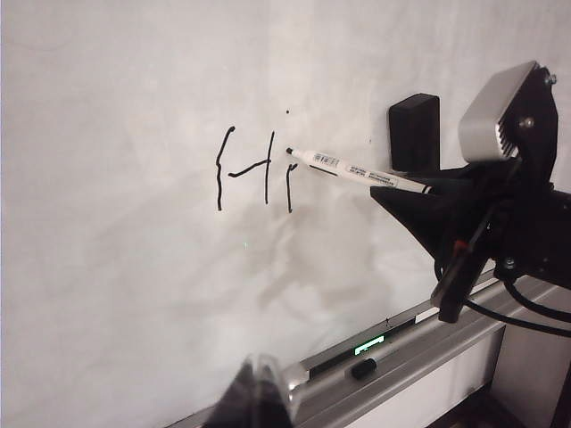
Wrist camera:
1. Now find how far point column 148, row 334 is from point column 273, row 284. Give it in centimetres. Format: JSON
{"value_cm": 12.7}
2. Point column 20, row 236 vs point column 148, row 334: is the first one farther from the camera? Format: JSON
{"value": false}
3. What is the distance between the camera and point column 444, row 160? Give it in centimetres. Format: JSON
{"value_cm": 50.5}
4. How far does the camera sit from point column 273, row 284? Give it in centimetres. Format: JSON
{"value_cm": 41.5}
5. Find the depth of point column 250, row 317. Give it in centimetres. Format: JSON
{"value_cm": 41.3}
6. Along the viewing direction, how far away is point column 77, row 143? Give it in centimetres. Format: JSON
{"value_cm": 26.6}
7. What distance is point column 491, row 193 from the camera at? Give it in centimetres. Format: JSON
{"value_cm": 26.5}
